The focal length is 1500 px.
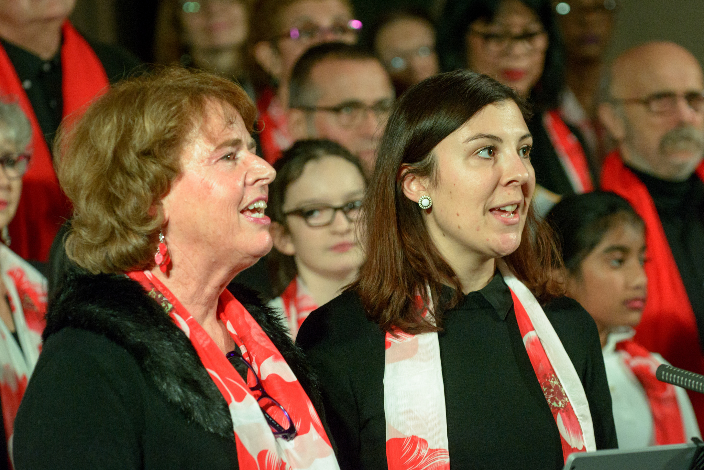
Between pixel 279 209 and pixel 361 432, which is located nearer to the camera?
pixel 361 432

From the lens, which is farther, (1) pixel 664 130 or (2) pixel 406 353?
(1) pixel 664 130

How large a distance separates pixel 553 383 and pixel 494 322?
233mm

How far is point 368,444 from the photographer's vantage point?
11.9 ft

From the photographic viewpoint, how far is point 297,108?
6.86 meters

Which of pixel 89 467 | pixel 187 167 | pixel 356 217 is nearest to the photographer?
pixel 89 467

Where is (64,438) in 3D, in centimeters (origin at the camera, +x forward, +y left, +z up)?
(276, 53, -37)

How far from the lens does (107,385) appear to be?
288 cm

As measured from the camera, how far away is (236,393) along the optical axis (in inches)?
125

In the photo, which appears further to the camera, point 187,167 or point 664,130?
point 664,130

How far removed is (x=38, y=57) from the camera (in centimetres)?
582

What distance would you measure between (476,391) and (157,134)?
101cm

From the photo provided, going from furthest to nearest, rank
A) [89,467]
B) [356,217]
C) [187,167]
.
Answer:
1. [356,217]
2. [187,167]
3. [89,467]

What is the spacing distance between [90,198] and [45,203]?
7.74 ft

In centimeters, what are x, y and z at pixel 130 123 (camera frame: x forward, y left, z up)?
(324, 48, 24)

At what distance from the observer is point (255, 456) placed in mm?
3090

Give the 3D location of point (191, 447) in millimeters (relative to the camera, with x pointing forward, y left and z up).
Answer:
(2971, 317, -419)

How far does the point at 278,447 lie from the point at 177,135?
712 mm

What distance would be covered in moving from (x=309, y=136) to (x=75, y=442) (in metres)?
4.02

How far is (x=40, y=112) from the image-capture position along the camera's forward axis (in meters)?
5.71

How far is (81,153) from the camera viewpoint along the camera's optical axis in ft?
10.9

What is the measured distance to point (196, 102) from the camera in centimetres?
337

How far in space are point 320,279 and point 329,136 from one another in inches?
46.1
